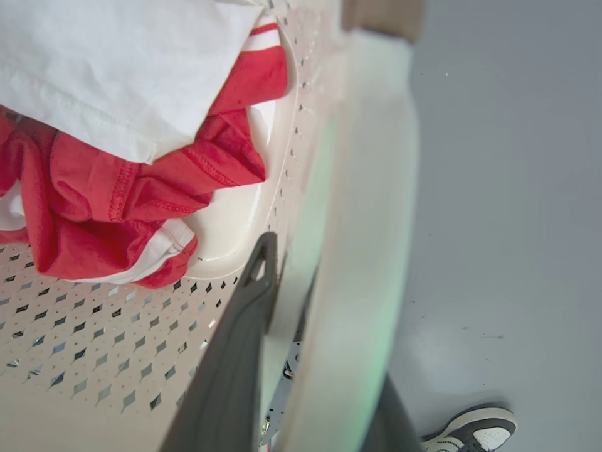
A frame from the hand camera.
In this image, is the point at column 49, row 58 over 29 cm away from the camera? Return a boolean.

False

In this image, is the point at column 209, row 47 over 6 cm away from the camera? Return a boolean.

True

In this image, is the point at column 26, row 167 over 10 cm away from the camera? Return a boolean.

True

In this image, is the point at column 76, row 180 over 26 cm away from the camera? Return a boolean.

False

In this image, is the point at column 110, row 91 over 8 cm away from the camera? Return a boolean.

True

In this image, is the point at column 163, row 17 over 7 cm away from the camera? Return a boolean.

True

